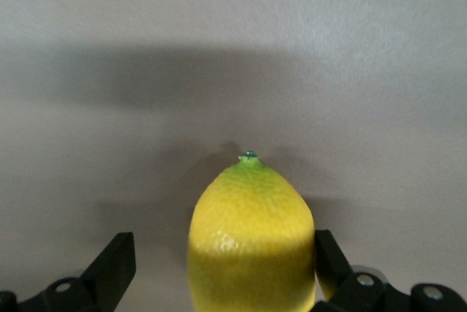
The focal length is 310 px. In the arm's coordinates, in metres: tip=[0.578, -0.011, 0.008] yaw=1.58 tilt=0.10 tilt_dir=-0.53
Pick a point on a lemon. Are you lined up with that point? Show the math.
Lemon: pixel (251, 241)
Spot straight below the gripper: (225, 234)
Gap right in the picture ≈ 0.015 m
Gap up in the picture ≈ 0.023 m (measured parallel to the ground, though from here the point appears below the landing spot)
Picture right, in the arm's axes = (cos(yaw), sin(yaw)) = (cos(1.58), sin(1.58)) = (-0.009, 1.000)
Picture up, in the arm's axes = (-sin(yaw), cos(yaw)) = (-1.000, -0.009)
Move = gap right × picture right + gap up × picture up = 0.015 × (-0.009, 1.000) + 0.023 × (-1.000, -0.009) = (-0.023, 0.015) m
Target = tip + move = (0.578, -0.011) + (-0.023, 0.015) = (0.555, 0.004) m
Distance to move = √((-0.023)² + 0.015²) = 0.027 m
Lined up (within 0.02 m)? 0.027 ≥ 0.02, so no
